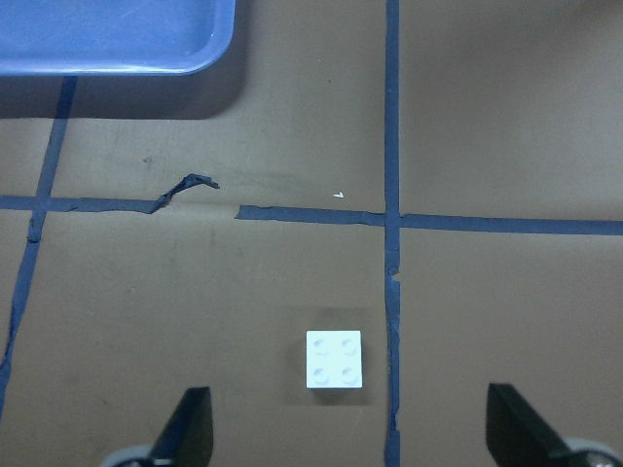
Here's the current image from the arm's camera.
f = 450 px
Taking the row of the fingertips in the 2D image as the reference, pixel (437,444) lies below it.
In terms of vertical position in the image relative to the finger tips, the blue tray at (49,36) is further up.
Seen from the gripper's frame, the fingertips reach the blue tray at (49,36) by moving 21.4 cm left, 18.7 cm up and 20.5 cm forward.
